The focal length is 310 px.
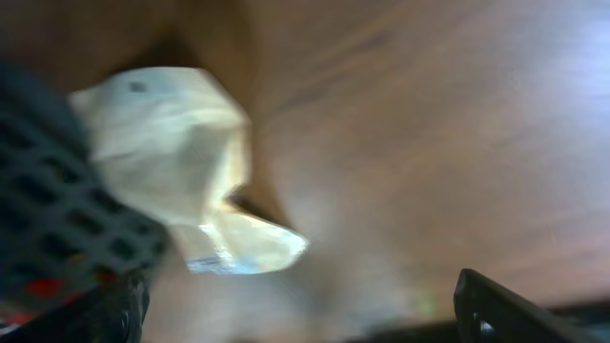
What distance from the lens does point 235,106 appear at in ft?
0.719

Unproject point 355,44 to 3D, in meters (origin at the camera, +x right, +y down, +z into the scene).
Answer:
(0.031, -0.072, 0.176)

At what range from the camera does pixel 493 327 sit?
77 millimetres

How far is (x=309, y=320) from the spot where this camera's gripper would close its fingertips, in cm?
37.4

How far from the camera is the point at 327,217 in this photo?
0.277 m

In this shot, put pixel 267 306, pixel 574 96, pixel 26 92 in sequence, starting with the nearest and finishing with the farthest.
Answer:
1. pixel 574 96
2. pixel 26 92
3. pixel 267 306

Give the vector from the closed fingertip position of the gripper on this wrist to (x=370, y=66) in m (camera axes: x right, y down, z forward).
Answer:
(0.040, -0.096, 0.087)

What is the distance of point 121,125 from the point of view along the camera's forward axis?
22.1 cm

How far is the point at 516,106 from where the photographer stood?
7.09 inches

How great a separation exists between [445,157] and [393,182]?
42 mm

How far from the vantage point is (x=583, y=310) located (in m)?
0.290

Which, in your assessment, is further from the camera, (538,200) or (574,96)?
(538,200)

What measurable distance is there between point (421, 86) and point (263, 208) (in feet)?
0.559

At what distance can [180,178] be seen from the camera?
216mm

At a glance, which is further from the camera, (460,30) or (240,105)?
(240,105)

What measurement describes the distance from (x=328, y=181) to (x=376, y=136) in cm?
5.7

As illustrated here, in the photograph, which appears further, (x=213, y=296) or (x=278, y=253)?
(x=213, y=296)

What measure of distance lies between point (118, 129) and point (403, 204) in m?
0.223

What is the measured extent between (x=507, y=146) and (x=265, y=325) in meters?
0.414

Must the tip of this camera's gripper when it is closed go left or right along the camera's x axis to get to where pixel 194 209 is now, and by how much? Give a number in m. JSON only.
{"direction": "left", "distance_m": 0.074}

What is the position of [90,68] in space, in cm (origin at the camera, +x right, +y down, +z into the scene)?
(-15.4, -7.5, 22.3)

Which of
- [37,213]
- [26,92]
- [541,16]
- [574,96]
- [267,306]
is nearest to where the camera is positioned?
[541,16]

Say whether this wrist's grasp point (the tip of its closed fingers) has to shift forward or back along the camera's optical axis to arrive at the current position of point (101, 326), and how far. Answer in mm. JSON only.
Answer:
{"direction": "back", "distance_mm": 21}

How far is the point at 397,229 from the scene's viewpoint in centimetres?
26.8

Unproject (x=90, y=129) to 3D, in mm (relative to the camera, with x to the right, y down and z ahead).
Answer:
(-164, -32, 238)

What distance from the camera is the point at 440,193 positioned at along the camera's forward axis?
23.4 cm

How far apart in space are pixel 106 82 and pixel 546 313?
268mm
